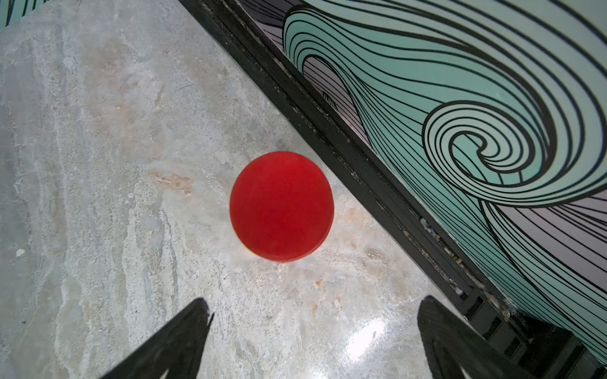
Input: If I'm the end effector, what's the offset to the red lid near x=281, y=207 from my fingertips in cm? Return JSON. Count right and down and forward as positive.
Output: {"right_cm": -1.9, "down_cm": -1.5, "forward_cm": 5.6}
